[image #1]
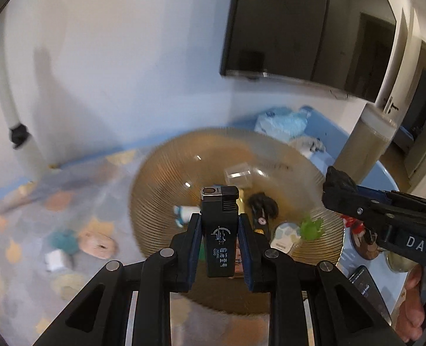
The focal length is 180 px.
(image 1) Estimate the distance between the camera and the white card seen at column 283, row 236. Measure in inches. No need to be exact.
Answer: Approximately 9 inches
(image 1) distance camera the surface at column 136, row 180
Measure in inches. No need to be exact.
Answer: Approximately 8 inches
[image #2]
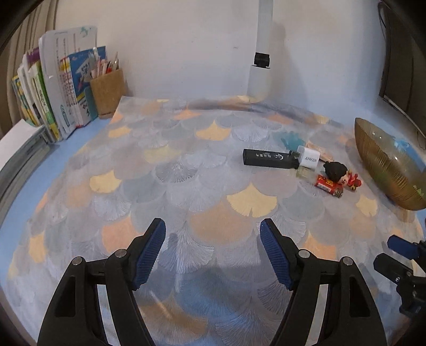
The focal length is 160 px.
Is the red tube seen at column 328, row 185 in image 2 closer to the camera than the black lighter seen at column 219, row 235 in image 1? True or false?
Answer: False
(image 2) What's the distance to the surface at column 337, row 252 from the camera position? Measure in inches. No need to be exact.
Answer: Approximately 5 inches
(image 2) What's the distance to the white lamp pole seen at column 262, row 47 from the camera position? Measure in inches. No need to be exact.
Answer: Approximately 9 inches
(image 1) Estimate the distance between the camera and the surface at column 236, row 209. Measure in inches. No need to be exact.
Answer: Approximately 4 inches
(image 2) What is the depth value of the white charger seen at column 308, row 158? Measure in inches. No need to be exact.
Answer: Approximately 8 inches
